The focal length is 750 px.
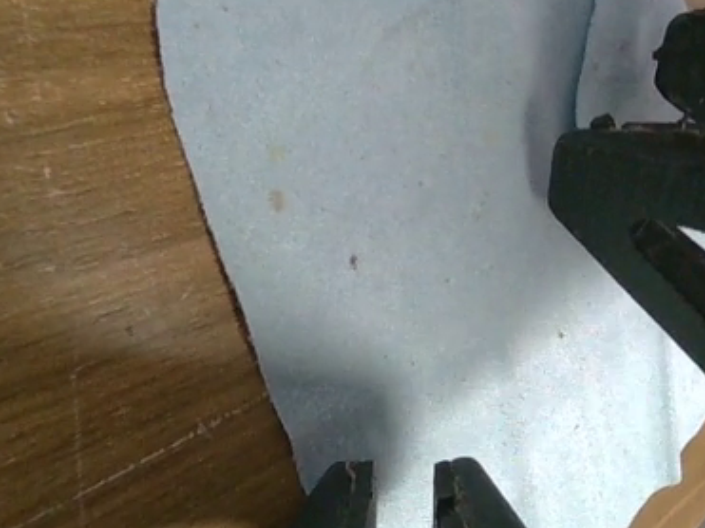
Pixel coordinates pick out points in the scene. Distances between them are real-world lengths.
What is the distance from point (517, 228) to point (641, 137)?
0.03 metres

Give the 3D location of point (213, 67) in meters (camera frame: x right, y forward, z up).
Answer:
(-0.014, 0.075, 0.020)

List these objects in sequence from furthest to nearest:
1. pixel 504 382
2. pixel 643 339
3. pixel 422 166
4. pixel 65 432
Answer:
pixel 643 339, pixel 504 382, pixel 422 166, pixel 65 432

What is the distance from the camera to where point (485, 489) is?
0.08m

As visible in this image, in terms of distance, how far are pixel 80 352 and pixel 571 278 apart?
8.6 centimetres

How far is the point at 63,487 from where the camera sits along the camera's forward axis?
0.07 meters

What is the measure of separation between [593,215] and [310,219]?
0.139ft

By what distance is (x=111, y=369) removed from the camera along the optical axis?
0.07m

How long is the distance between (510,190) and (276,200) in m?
0.04

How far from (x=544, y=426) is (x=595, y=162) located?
0.174 ft

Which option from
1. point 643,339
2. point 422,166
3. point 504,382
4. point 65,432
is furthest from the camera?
point 643,339

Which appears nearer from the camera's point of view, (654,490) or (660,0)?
(660,0)

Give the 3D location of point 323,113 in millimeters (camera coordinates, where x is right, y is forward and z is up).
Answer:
(-3, 85, 17)

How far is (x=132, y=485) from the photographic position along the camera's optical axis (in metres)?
0.08

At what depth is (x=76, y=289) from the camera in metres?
0.07

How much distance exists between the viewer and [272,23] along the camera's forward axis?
0.257 ft

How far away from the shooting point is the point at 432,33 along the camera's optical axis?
0.311 ft

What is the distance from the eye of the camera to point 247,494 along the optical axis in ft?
0.29

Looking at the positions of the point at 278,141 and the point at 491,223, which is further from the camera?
the point at 491,223

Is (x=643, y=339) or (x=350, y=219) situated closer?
(x=350, y=219)

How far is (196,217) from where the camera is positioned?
0.250ft

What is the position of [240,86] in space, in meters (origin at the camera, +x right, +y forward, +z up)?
(-0.011, 0.077, 0.018)

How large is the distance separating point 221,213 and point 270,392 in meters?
0.02
